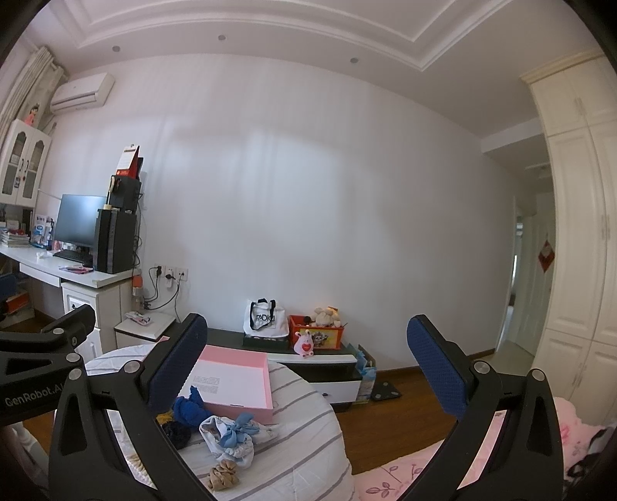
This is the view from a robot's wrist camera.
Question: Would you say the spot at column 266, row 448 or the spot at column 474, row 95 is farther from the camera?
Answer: The spot at column 474, row 95

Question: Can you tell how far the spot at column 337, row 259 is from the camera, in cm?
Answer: 171 centimeters

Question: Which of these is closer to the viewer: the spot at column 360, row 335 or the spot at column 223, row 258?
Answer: The spot at column 223, row 258

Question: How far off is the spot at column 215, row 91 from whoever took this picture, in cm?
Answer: 145 centimeters

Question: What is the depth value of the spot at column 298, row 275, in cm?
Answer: 165 centimeters

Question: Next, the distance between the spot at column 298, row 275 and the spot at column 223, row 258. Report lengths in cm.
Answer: 53 centimeters

